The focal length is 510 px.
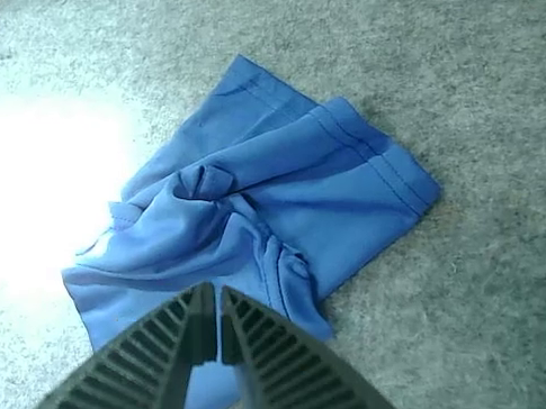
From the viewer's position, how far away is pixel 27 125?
1.341ft

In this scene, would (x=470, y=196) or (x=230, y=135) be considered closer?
(x=470, y=196)

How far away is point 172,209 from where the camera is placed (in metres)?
0.277

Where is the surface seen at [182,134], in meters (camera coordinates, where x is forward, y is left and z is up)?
(0.340, 0.061, 0.047)

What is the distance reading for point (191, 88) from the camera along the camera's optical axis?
36.3cm

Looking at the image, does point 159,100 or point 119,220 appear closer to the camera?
point 119,220

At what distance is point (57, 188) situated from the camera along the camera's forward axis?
14.62 inches

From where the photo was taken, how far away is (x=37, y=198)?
1.228ft

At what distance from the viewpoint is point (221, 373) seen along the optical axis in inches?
10.36

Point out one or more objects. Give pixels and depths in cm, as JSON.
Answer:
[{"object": "blue shirt", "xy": [256, 215], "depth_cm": 29.0}]

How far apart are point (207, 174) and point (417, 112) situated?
12.5 cm

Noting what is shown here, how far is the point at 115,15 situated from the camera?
0.420 metres

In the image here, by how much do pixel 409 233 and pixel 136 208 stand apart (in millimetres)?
162

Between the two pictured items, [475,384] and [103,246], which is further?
[103,246]

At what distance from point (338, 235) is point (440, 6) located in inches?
6.21

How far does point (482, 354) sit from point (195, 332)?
0.172 metres

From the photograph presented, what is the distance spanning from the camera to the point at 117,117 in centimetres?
37.7

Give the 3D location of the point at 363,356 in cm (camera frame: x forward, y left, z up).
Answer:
(25.8, -4.5, -7.7)
